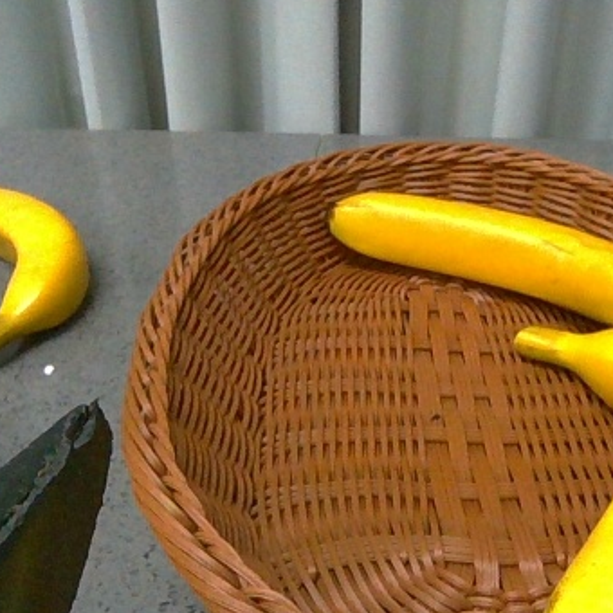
Q: What's the depth of the wicker basket at (283, 356) in this frame?
1. 0.343 metres 2. 0.563 metres
A: 1.
Q: In which lateral direction, left or right, does the wicker basket at (283, 356) sit relative to the gripper?
1. left 2. right
A: 1.
